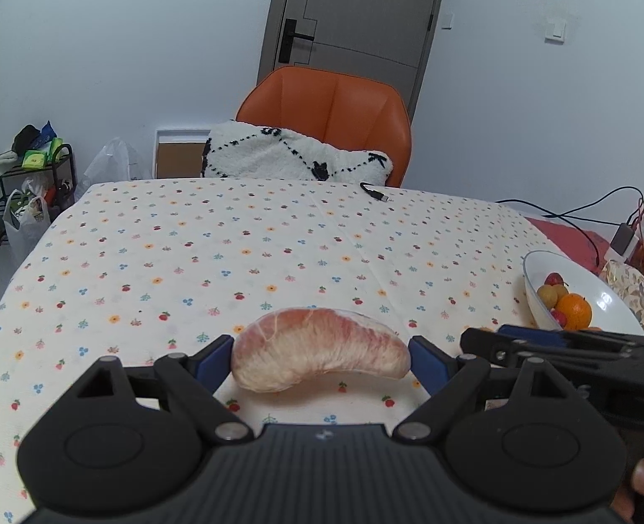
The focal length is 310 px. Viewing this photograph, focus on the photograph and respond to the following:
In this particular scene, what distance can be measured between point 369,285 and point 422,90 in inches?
66.56

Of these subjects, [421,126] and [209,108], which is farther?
[421,126]

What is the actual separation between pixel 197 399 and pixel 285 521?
44 mm

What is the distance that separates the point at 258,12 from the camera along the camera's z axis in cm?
111.9

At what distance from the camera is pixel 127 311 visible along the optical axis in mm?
185

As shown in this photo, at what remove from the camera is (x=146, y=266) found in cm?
22.6

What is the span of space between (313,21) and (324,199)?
1373 mm

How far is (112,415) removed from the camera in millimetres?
54

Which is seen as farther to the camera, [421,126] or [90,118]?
[421,126]

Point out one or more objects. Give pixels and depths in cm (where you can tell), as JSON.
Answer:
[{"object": "flowered worktop", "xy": [243, 254], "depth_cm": 26.3}, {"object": "white bowl", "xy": [611, 298]}, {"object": "peeled pomelo segment", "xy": [323, 348], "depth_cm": 13.9}]

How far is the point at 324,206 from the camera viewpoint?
0.37 meters

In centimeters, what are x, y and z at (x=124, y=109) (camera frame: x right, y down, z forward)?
(-99.9, -77.2, 120.3)

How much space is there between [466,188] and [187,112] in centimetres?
139.3

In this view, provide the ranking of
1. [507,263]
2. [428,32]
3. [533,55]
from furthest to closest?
[428,32] > [533,55] > [507,263]

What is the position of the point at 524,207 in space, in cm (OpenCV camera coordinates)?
(75.7, -20.8, 98.0)

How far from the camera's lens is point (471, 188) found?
1258 millimetres

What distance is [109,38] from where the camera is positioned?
3.110ft

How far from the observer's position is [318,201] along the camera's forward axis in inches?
14.95
